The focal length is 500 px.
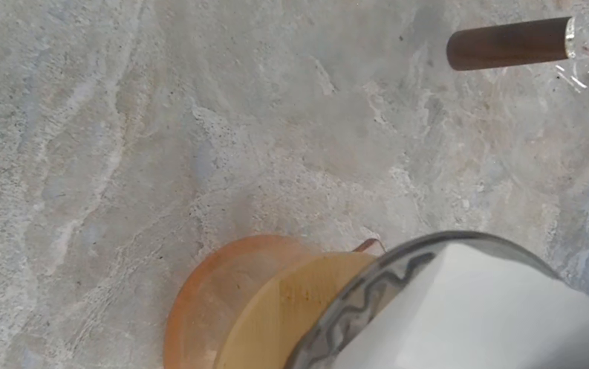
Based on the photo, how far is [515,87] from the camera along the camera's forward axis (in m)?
0.361

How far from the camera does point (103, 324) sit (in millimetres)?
239

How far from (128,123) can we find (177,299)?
0.088 meters

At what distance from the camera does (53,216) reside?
235 millimetres

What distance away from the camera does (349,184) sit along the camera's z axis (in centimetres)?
30.1

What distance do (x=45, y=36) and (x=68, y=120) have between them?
41 mm

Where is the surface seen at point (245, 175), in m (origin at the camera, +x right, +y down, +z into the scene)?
(-0.028, -0.004, 0.276)

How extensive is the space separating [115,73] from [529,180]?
0.923ft

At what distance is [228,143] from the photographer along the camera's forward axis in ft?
0.899

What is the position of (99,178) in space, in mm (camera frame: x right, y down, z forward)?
(-98, -2, 245)

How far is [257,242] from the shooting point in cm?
27.0

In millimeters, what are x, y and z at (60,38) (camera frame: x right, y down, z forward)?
(-119, -69, 245)

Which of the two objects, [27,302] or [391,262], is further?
[27,302]

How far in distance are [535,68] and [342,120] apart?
0.167 meters

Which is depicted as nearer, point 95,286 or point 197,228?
point 95,286

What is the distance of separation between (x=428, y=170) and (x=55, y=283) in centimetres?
22.5

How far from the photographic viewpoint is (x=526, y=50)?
27.1cm

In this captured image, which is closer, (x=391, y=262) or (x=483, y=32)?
(x=391, y=262)

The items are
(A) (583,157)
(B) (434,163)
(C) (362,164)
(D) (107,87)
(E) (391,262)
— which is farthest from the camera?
(A) (583,157)

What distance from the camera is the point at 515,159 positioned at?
1.160ft

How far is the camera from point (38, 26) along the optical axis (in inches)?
9.51

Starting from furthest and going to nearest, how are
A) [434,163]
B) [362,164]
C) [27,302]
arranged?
[434,163], [362,164], [27,302]

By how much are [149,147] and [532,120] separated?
268 mm
